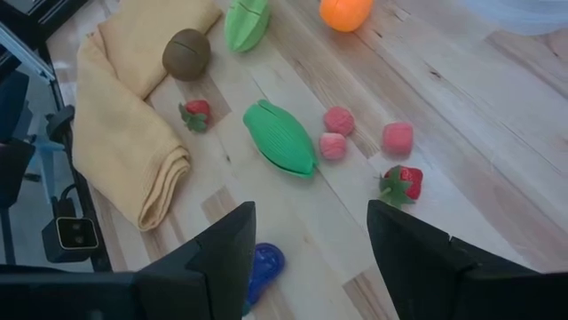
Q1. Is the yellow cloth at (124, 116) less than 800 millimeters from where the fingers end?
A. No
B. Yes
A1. B

